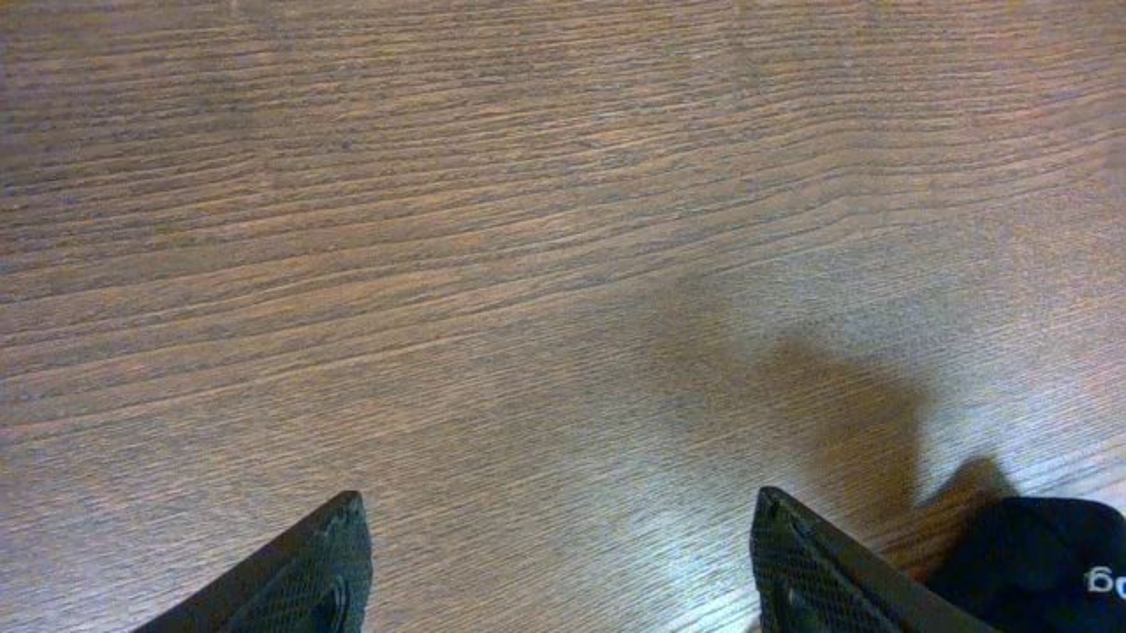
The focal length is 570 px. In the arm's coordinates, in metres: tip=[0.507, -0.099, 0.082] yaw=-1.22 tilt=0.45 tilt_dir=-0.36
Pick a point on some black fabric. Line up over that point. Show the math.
Black fabric: at (1026, 554)
Where the gripper would land: (474, 390)
Gap right in the picture ≈ 0.235 m
Gap up in the picture ≈ -0.084 m
Picture right, in the arm's axes = (cos(yaw), sin(yaw)) = (cos(-1.22), sin(-1.22)) = (0.344, -0.939)
Picture up, in the arm's axes = (-sin(yaw), cos(yaw)) = (0.939, 0.344)
Move = gap right × picture right + gap up × picture up = 0.235 × (0.344, -0.939) + (-0.084) × (0.939, 0.344) = (0.002, -0.250) m
New position = tip + move = (0.507, -0.099) + (0.002, -0.250) = (0.509, -0.349) m
Length of the move = √(0.002² + (-0.250)²) = 0.250 m
Already lined up (within 0.02 m)? 0.250 ≥ 0.02, so no
